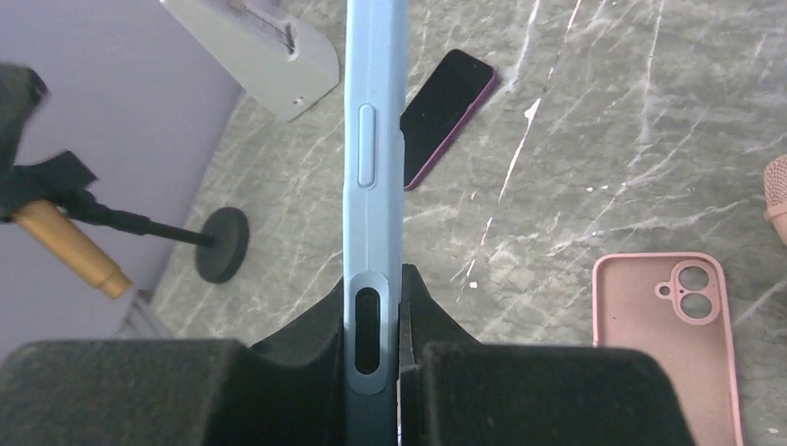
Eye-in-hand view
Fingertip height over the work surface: 20.5 centimetres
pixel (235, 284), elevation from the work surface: 0.0 centimetres
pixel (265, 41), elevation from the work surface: 9.8 centimetres
